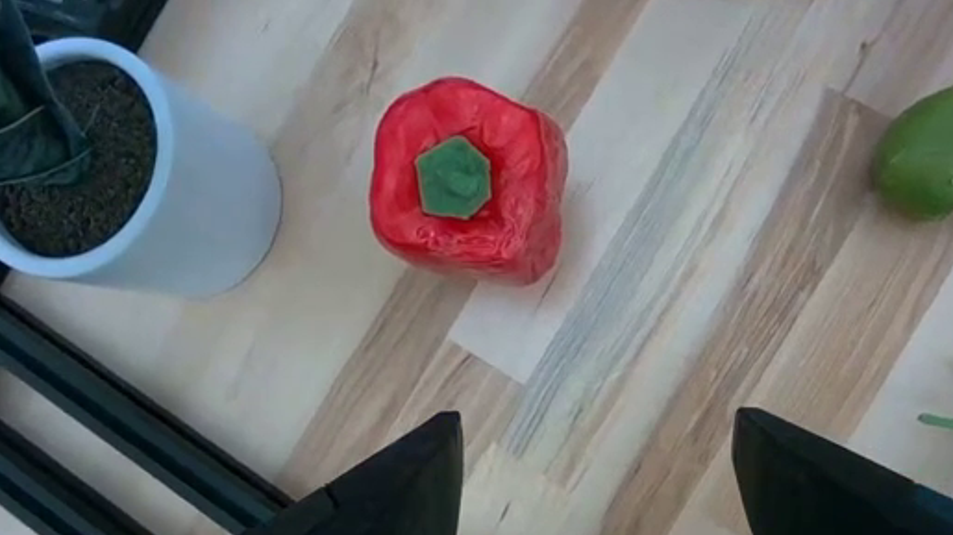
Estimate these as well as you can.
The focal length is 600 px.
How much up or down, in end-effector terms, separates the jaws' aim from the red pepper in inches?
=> Up by 1.6in
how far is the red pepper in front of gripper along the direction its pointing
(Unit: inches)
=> Approximately 4.5in
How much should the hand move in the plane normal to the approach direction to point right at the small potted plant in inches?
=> Left by 6.9in; up by 1.2in
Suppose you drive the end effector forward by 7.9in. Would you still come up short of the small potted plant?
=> No
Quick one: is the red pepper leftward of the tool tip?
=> Yes
